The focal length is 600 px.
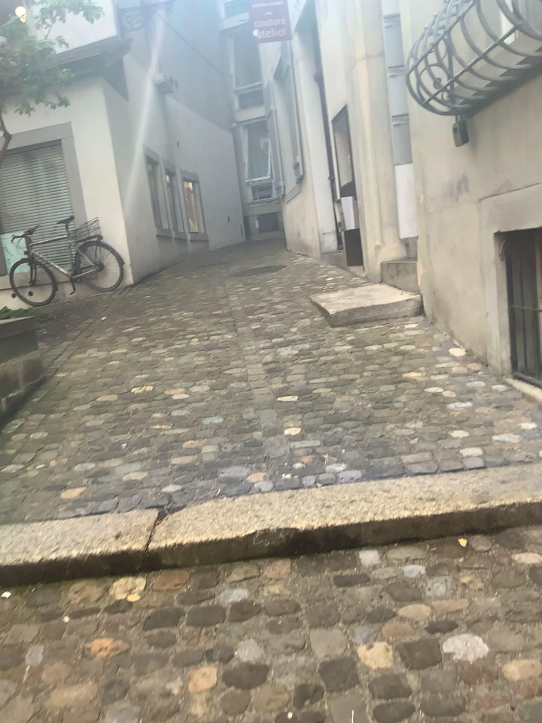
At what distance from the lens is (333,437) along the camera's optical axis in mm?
2654

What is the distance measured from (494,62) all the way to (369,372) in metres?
1.60

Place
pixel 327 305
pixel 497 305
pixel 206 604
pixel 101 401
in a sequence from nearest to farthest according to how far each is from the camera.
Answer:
pixel 206 604
pixel 497 305
pixel 101 401
pixel 327 305

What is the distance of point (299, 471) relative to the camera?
2.40m

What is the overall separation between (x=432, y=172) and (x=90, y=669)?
317cm

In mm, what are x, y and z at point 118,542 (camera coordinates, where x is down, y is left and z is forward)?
(650, 521, 2059)

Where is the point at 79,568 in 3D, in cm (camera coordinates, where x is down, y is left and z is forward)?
(73, 65, 203)

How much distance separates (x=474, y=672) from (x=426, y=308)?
2.92 meters

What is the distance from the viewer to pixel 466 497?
83.0 inches

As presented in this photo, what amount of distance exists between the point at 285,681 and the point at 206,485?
3.06ft

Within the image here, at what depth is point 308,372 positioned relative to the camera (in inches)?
135

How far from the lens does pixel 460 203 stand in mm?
3277

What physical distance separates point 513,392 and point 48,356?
3.14 metres

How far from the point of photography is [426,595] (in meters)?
1.75

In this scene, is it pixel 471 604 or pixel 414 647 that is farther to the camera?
pixel 471 604

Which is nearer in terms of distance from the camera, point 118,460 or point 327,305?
point 118,460

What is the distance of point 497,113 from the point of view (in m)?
2.76

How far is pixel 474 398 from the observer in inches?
112

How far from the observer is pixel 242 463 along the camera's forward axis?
8.27 ft

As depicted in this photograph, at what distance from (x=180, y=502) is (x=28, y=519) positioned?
1.92ft

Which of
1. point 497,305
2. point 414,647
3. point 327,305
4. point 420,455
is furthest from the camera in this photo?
point 327,305

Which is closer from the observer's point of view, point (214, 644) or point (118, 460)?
point (214, 644)

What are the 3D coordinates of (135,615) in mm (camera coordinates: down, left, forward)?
(792, 406, 1808)
